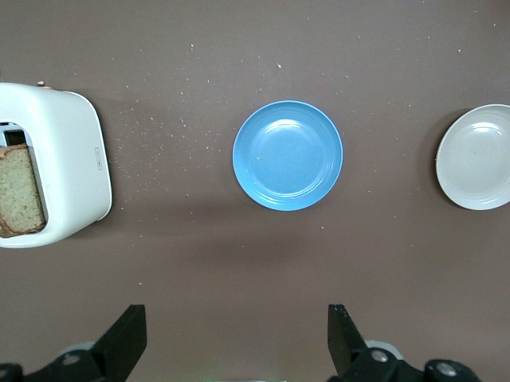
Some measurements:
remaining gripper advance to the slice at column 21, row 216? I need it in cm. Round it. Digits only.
22
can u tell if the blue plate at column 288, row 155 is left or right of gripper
right
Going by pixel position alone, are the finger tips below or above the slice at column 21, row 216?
below
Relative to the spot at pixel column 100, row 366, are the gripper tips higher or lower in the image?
higher
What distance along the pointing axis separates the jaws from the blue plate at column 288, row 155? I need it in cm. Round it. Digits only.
42
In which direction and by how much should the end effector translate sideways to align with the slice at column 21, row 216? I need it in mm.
286 left
